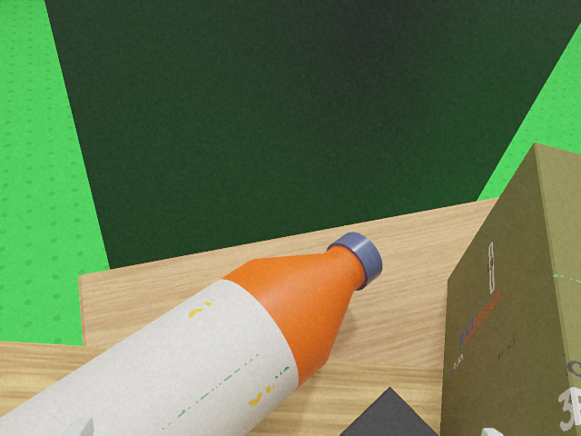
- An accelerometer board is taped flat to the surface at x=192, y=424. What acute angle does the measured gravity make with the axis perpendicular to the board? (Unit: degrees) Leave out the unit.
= 44
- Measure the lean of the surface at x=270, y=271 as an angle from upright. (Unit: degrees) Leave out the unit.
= 73
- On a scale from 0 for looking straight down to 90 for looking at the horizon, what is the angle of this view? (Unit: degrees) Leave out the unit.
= 44
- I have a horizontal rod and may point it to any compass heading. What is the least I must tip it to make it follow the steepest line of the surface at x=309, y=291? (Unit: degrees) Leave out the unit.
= 30
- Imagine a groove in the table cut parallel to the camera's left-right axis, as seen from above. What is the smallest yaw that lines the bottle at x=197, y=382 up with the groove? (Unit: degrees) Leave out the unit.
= 43
